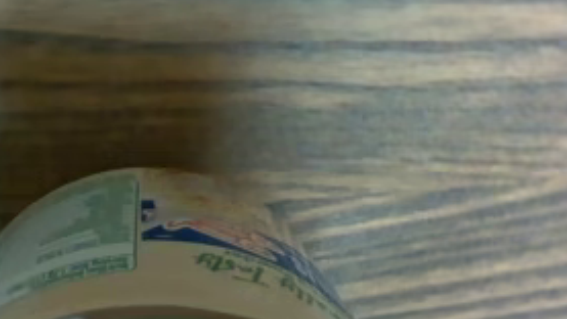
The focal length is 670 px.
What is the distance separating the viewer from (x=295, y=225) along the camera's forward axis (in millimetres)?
129

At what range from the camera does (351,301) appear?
0.135 metres

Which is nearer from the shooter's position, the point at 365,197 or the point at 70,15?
the point at 70,15

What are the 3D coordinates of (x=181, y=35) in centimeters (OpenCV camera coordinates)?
(-1.8, -2.2, 11.6)

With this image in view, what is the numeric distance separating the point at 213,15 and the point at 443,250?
0.064m

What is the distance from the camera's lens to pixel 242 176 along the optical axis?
124mm

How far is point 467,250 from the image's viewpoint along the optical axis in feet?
0.452

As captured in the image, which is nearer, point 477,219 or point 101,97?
point 101,97

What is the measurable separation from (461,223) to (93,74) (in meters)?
0.076

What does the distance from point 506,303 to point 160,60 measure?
0.084m

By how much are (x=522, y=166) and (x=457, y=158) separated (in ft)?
0.043

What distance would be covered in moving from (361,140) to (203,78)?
32 millimetres

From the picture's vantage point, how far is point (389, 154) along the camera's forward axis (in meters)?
0.129

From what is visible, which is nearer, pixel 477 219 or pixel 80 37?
pixel 80 37

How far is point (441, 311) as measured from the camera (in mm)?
140

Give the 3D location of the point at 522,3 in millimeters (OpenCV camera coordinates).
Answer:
(42, -28, 128)

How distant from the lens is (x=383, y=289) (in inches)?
5.35

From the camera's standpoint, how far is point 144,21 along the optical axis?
4.47 inches

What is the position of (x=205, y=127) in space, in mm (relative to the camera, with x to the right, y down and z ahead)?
(-14, -6, 120)

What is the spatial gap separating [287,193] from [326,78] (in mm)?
22

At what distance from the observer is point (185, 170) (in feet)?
0.398
